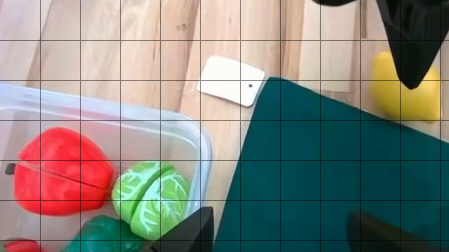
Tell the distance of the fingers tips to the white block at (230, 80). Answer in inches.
7.0 inches
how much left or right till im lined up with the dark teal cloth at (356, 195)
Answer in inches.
Right: 2.7 inches
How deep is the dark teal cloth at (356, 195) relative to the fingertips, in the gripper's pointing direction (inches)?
4.3 inches
